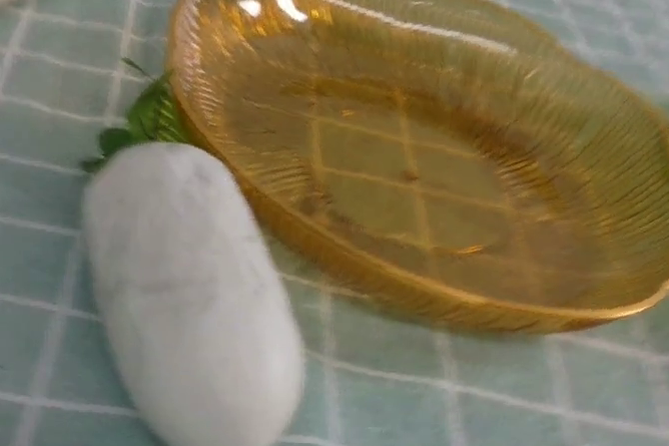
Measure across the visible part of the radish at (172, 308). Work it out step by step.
Physical span ≈ 5.3 cm
Edges: (106, 331), (278, 274)
Span in the image = √((278 − 106)² + (331 − 274)²) = 181 px
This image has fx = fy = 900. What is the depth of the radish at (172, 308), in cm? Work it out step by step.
Depth = focal length × physical span / span in the image = 900 × 5.3 / 181 = 26.4 cm
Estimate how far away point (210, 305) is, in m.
0.25
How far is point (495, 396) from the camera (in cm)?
32.7
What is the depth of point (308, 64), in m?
0.45
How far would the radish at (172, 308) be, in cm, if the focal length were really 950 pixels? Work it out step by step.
Depth = focal length × physical span / span in the image = 950 × 5.3 / 181 = 27.8 cm
